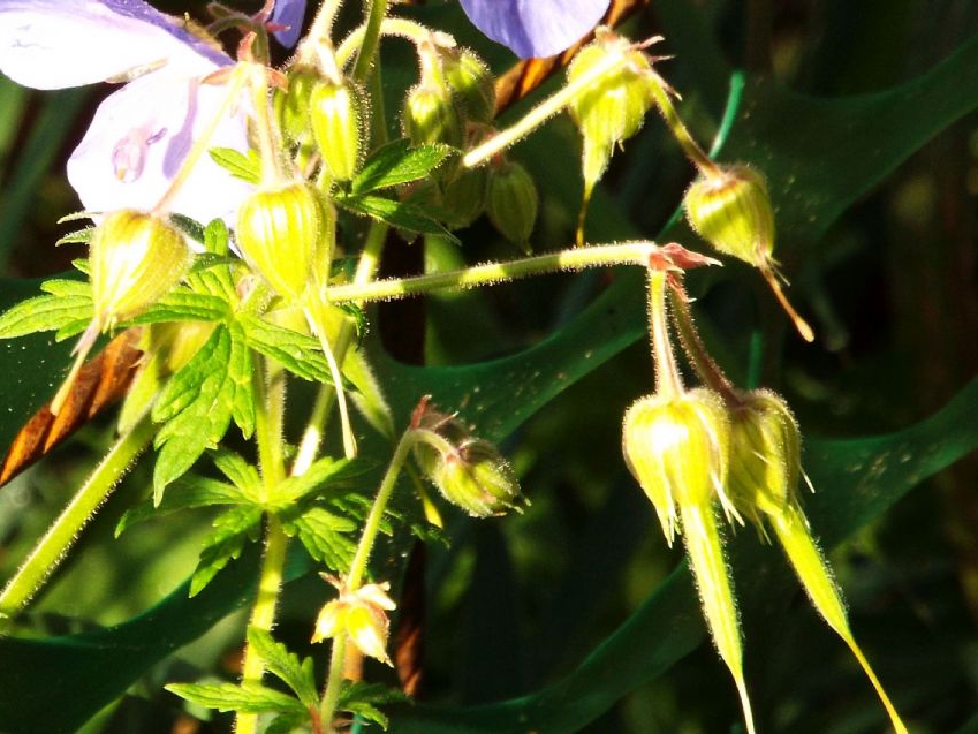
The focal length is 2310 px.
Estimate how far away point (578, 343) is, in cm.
22.3
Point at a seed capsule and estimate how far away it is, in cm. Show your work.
Location: (679, 451)
Endpoints: (674, 538), (677, 396)
Size in pixels = √((677 - 674)² + (538 - 396)²) = 142 px
True size ≈ 1.1 cm
Distance from the camera = focal length · true size / size in pixels = 2310 · 1.1 / 142 = 17.9 cm
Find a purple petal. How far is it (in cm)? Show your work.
Location: (157, 150)
Endpoints: (69, 157), (247, 143)
Size in pixels = √((247 - 69)² + (157 - 143)²) = 179 px
True size ≈ 1.4 cm
Distance from the camera = focal length · true size / size in pixels = 2310 · 1.4 / 179 = 18.1 cm
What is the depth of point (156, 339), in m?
0.187
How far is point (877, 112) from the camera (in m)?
0.229
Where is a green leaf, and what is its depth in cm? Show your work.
Location: (202, 403)
Endpoints: (154, 500), (242, 333)
Size in pixels = √((242 - 154)² + (500 - 333)²) = 189 px
True size ≈ 1.4 cm
Distance from the camera = focal length · true size / size in pixels = 2310 · 1.4 / 189 = 17.1 cm
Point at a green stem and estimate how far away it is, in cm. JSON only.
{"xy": [339, 642], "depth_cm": 18.4}
